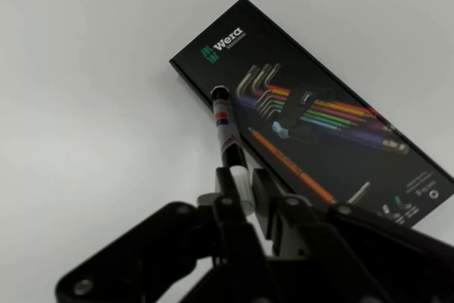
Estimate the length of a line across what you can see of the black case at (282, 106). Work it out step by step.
Real span ~ 24.2 cm
Edges: (199, 34), (416, 223)
Span in pixels = sqrt((416 - 199)**2 + (223 - 34)**2) = 288 px
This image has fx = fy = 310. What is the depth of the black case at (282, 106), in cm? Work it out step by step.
Distance from the camera = focal length * real span / span in pixels = 310 * 24.2 / 288 = 26.0 cm
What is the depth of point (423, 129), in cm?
27.2
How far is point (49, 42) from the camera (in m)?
0.40
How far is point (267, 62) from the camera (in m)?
0.28
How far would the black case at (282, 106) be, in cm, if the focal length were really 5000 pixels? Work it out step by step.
Distance from the camera = focal length * real span / span in pixels = 5000 * 24.2 / 288 = 420.1 cm
